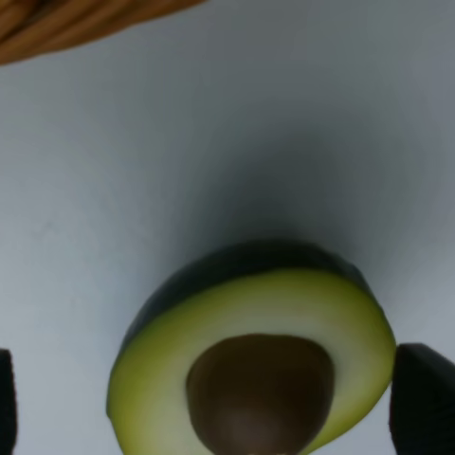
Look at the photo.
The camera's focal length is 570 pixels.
In the image from the wrist camera, what shift lines the gripper up on the avocado at pixel column 260, row 351? Give it in meters.
right: 0.012 / up: 0.000
How far must I push the gripper forward so the fingertips line up with the avocado at pixel column 260, row 351? Give it in meters. Number only.
0.009
